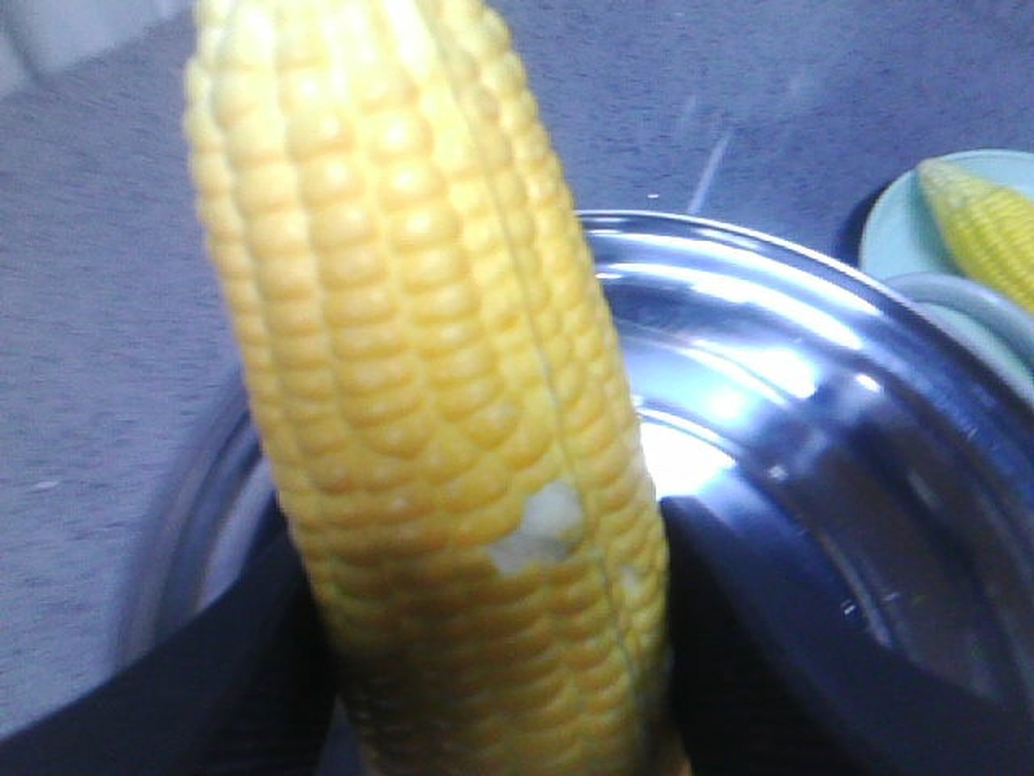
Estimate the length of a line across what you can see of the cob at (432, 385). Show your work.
True size ≈ 4.3 cm
Edges: (260, 433), (615, 336)
Size in the image = sqrt((615 - 260)^2 + (433 - 336)^2) = 368 px
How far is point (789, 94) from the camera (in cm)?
44.8
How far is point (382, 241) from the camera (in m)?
0.079
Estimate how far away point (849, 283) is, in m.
0.228
